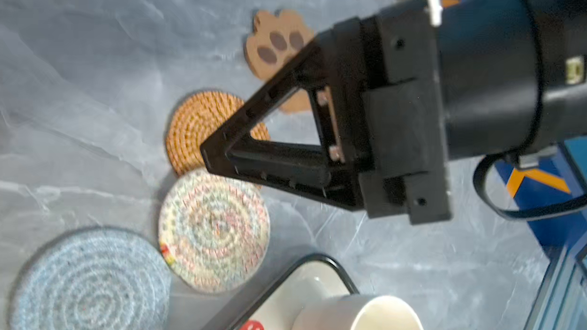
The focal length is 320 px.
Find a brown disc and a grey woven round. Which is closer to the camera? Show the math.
Brown disc: pixel (207, 108), depth ≈ 31.8 cm
Grey woven round: pixel (90, 298), depth ≈ 24.6 cm
Comparison: 24.6 < 31.8
Closer to the camera: grey woven round
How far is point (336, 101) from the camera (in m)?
0.117
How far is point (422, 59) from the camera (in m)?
0.089
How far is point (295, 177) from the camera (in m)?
0.147
